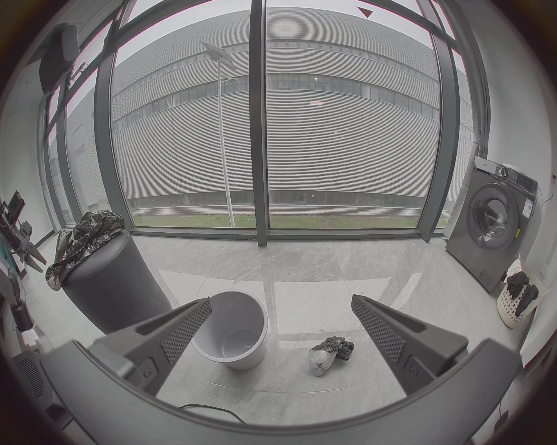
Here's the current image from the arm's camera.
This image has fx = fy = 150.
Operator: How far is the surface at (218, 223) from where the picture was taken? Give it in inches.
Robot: 46in
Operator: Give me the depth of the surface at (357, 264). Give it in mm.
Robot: 875mm
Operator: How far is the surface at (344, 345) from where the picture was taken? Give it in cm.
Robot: 43cm
